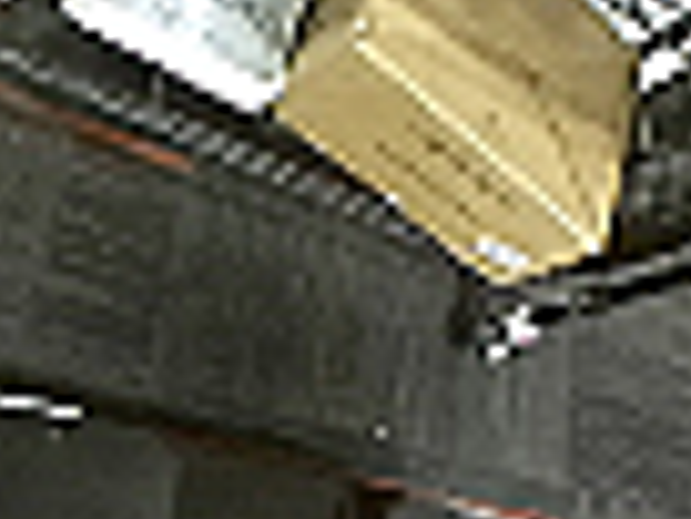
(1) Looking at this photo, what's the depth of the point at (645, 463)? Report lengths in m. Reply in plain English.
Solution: From the lens, the point at (645, 463) is about 1.328 metres away.
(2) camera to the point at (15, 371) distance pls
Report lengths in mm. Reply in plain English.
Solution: In camera coordinates, the point at (15, 371) has a depth of 880 millimetres.
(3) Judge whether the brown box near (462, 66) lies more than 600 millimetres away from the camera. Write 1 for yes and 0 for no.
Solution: 1
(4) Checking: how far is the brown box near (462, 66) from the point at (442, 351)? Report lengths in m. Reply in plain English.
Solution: The 3D distance between the brown box near (462, 66) and the point at (442, 351) comes to 0.459 metres.
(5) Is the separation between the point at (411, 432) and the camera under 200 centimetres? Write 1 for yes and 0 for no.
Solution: 1
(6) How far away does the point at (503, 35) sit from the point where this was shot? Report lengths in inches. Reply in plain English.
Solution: The range from the camera to the point at (503, 35) is 34.2 inches.
